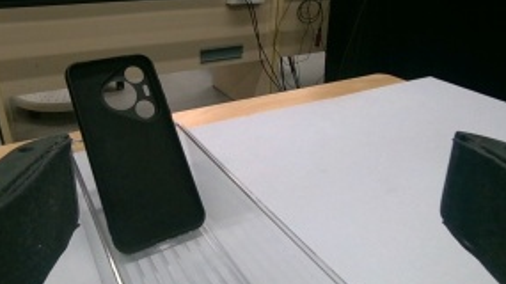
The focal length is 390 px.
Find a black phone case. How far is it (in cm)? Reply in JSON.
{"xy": [150, 199], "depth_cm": 31.8}
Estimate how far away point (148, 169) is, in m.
0.326
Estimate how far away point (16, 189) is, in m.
0.069
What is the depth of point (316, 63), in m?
1.926
